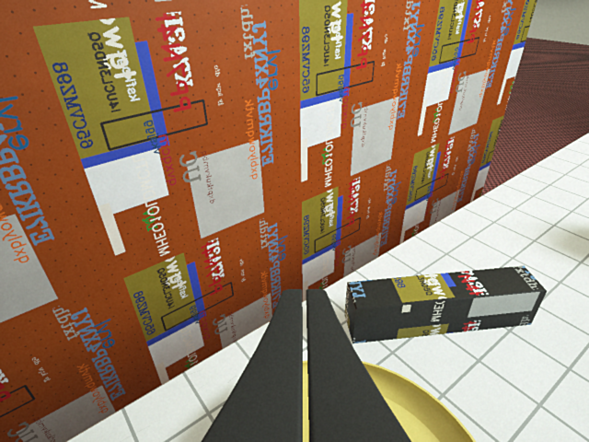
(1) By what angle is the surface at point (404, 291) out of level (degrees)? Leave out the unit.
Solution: 0
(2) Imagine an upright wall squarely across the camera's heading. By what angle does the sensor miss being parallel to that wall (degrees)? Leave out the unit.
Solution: 34
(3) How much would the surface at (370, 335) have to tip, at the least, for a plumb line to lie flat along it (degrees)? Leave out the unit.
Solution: 0
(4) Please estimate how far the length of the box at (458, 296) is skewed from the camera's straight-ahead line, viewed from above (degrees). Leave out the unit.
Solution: 84
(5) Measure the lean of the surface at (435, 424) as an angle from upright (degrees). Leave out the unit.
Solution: 64
